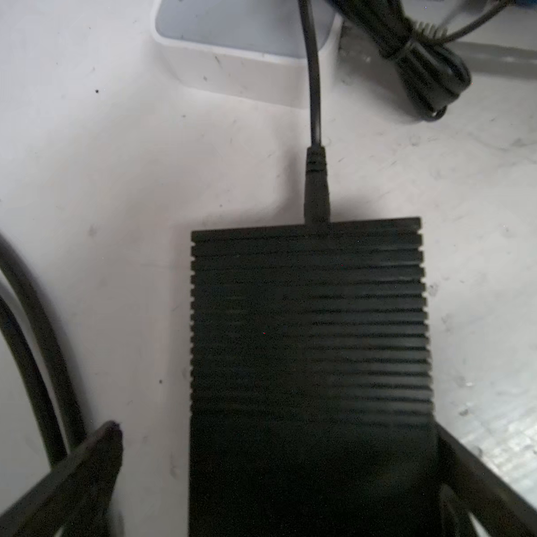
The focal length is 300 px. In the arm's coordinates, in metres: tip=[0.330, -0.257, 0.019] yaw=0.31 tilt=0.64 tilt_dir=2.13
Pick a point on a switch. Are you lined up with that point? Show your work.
Switch: pixel (308, 326)
Going straight down, the gripper lands at: (264, 436)
Gap right in the picture ≈ 0.014 m
Gap up in the picture ≈ 0.032 m
Picture right, in the arm's axes = (cos(yaw), sin(yaw)) = (cos(0.31), sin(0.31)) = (0.952, 0.305)
Picture up, in the arm's axes = (-sin(yaw), cos(yaw)) = (-0.305, 0.952)
Move = gap right × picture right + gap up × picture up = 0.014 × (0.952, 0.305) + 0.032 × (-0.305, 0.952) = (0.004, 0.035) m
New position = tip + move = (0.330, -0.257) + (0.004, 0.035) = (0.334, -0.222) m
Distance to move = √(0.004² + 0.035²) = 0.035 m
Lined up (within 0.02 m)? 0.035 ≥ 0.02, so no
